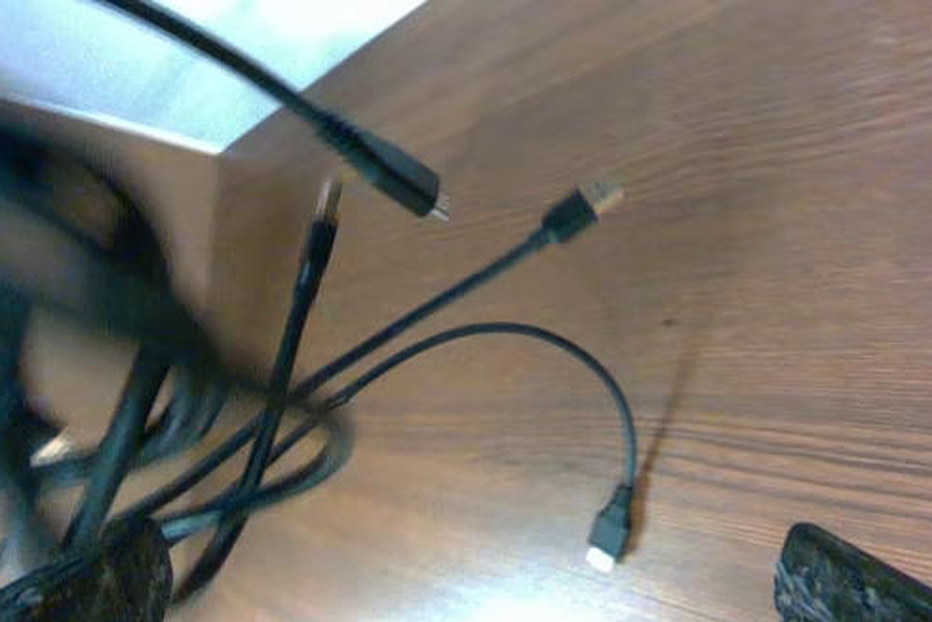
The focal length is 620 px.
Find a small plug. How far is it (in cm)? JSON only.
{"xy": [613, 524], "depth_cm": 37.0}
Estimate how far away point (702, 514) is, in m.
0.334
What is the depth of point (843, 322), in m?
0.292
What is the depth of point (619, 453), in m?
0.377
